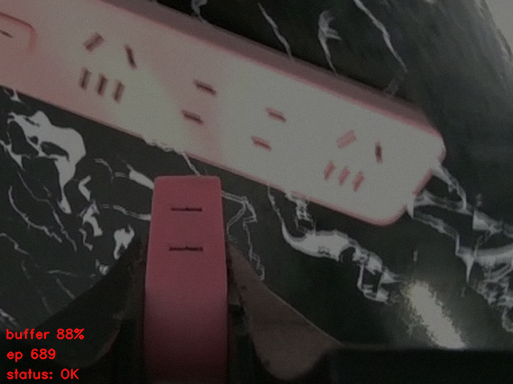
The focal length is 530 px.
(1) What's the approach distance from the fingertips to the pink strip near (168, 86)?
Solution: 6.6cm.
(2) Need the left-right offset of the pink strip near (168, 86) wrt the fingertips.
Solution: 0.9cm to the left.
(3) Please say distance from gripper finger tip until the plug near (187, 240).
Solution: 3.8cm.
